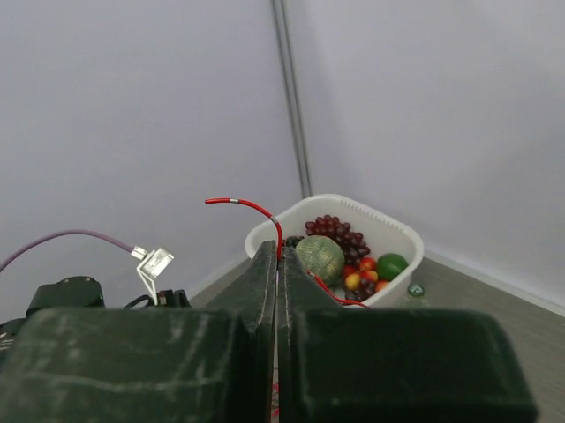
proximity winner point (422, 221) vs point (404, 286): Point (404, 286)
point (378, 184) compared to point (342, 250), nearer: Point (342, 250)
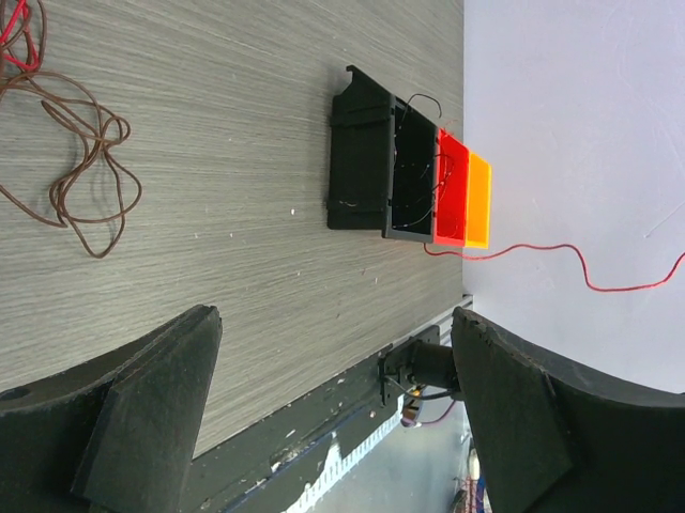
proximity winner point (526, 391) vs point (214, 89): Point (526, 391)
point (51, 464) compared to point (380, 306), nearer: Point (51, 464)
